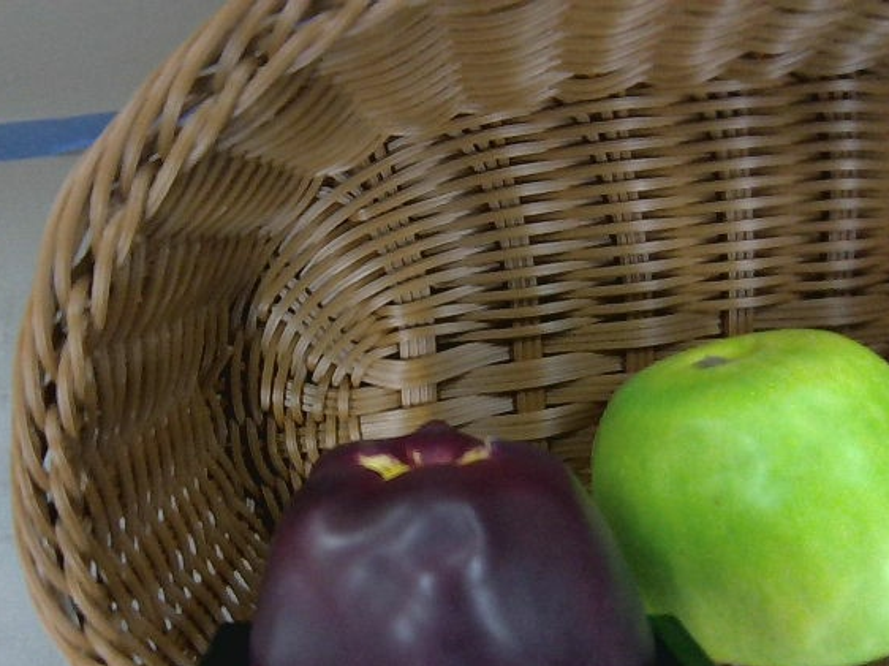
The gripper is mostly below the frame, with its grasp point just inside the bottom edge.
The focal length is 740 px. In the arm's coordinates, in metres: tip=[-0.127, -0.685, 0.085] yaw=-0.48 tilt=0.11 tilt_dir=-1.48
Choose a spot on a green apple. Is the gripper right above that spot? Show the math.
Green apple: at (742, 451)
Where the gripper would land: (443, 644)
Offset right in the picture: about 0.072 m
Offset up in the picture: about 0.037 m
Picture right, in the arm's axes = (cos(yaw), sin(yaw)) = (cos(-0.48), sin(-0.48)) = (0.887, -0.462)
Picture up, in the arm's axes = (-sin(yaw), cos(yaw)) = (0.462, 0.887)
Move = offset right * picture right + offset up * picture up = 0.072 * (0.887, -0.462) + 0.037 * (0.462, 0.887) = (0.081, 0.000) m
New position = tip + move = (-0.127, -0.685) + (0.081, 0.000) = (-0.046, -0.685) m
Distance to move = sqrt(0.081^2 + 0.000^2) = 0.081 m
Lined up (within 0.02 m)? 0.081 >= 0.02, so no
